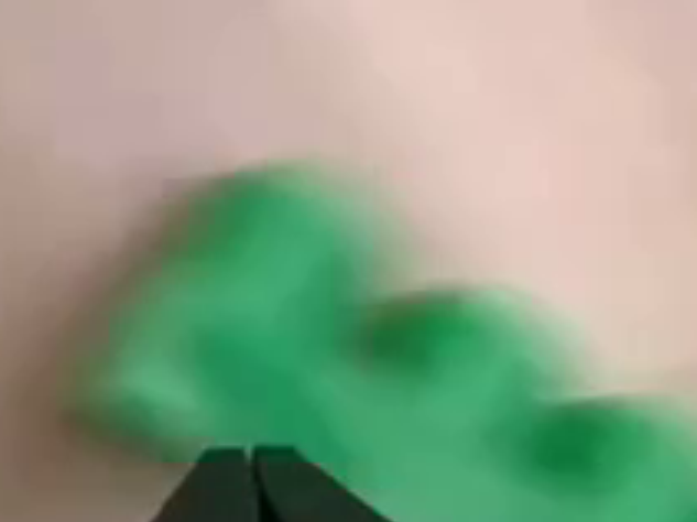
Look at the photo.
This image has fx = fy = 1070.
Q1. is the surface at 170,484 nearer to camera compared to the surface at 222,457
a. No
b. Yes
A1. a

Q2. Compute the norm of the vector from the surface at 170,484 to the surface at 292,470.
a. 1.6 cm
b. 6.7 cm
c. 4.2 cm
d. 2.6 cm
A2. b

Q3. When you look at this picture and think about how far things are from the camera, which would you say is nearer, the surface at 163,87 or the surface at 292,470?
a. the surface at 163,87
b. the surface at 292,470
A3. b

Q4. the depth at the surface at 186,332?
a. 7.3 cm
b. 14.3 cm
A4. b

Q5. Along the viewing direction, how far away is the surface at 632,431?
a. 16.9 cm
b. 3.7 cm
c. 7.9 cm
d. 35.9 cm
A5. a

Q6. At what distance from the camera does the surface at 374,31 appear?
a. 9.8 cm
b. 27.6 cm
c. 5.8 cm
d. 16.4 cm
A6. d

